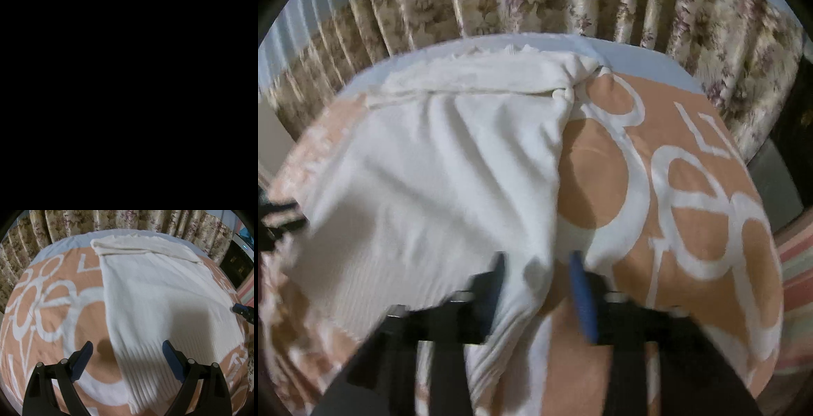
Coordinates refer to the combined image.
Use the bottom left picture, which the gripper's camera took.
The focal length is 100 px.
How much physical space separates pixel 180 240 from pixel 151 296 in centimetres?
58.3

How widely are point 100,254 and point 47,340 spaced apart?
0.787ft

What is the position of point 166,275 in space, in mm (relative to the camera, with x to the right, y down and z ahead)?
(91, -90, 201)

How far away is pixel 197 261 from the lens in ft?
0.85

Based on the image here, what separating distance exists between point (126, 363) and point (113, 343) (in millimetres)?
31

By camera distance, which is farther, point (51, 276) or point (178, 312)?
point (51, 276)

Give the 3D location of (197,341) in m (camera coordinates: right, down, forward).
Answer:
(0.121, 0.047, 0.131)

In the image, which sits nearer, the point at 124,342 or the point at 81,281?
the point at 124,342

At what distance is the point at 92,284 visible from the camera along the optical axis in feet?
0.59

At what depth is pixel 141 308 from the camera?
15.6cm

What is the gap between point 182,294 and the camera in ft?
0.57

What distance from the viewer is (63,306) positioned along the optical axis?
15.1cm

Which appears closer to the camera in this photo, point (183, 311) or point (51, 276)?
point (183, 311)

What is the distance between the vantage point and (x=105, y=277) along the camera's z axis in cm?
17.6

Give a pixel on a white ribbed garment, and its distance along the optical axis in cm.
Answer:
[158,298], 16.6 cm

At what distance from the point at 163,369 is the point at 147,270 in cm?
20.0

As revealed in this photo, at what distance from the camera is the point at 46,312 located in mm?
142

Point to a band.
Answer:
(140, 247)

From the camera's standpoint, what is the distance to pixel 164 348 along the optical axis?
105 millimetres
